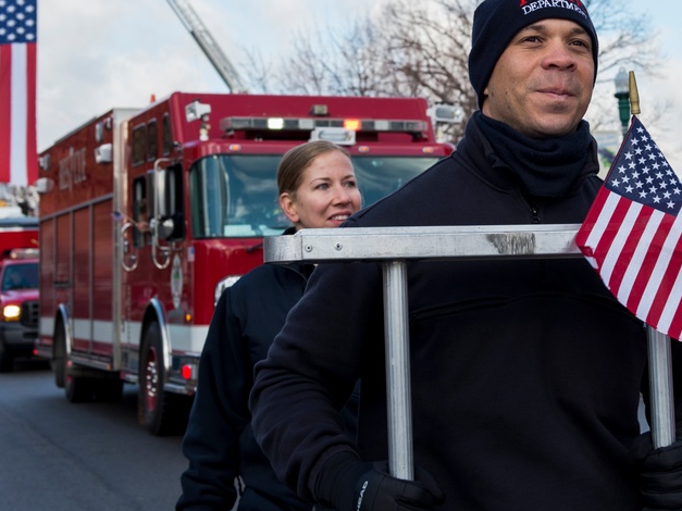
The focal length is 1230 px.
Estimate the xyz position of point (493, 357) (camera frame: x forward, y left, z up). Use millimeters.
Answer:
(2129, -265, -177)

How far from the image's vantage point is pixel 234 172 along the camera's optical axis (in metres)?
10.6

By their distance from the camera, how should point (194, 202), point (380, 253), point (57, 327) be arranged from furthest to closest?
point (57, 327), point (194, 202), point (380, 253)

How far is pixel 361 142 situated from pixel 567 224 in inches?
359

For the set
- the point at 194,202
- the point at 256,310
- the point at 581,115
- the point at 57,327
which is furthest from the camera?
the point at 57,327

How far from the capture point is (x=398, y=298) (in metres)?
2.00

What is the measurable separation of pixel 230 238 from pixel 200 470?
23.1 feet

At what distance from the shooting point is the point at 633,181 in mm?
2022

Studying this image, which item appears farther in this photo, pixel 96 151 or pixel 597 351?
pixel 96 151

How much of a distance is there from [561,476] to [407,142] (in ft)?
30.6

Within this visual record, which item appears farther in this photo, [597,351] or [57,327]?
[57,327]

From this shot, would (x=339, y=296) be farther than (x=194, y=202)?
No

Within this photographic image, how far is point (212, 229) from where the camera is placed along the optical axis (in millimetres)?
10536

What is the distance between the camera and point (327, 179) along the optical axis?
396cm

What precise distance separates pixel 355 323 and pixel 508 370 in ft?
0.97

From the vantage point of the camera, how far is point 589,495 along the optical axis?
83.2 inches

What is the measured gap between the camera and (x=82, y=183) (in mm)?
14772

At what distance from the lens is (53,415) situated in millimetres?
14887

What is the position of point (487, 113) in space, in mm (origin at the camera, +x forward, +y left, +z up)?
(2395, -288, 279)

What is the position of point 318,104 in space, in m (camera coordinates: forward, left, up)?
(11.34, 0.21, 1.40)

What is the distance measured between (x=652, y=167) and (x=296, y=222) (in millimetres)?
2158

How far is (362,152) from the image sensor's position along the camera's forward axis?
11.0m

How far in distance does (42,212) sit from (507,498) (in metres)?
16.1
